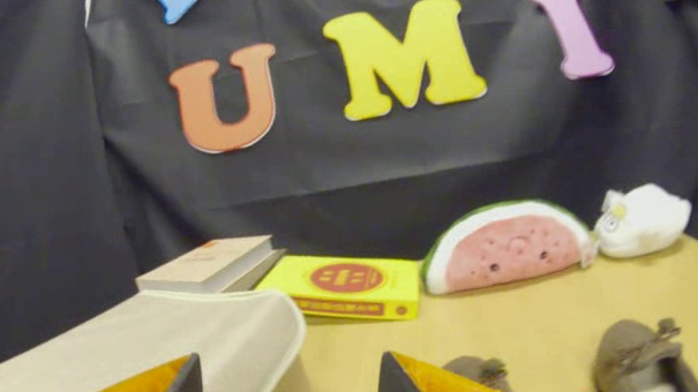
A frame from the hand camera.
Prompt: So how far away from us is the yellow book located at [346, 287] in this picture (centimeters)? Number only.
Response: 57.9

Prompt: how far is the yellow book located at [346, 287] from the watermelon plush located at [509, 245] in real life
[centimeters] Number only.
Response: 27.7

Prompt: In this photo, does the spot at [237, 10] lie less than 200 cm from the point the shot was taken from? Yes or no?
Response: yes

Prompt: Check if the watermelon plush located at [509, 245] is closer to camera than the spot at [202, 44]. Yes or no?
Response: yes

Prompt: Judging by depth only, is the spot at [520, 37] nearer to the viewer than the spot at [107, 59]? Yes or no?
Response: yes

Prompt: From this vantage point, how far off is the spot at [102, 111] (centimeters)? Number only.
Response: 102.6

